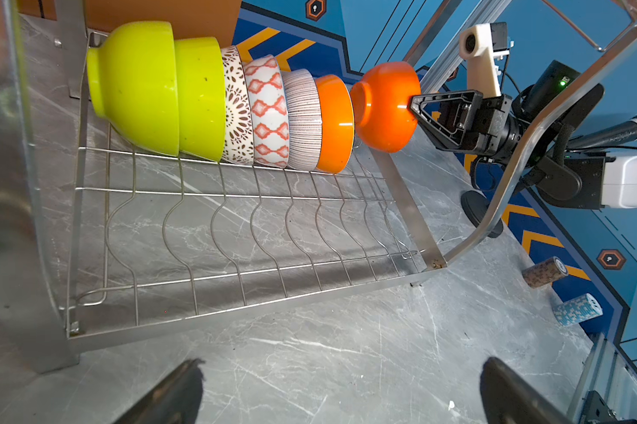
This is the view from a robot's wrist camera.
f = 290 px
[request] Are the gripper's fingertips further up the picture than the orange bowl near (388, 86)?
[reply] no
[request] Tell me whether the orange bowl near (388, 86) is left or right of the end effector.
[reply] right
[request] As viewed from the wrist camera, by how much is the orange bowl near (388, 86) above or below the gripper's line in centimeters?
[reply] 5.7 up
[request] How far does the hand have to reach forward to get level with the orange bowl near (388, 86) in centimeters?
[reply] 31.2
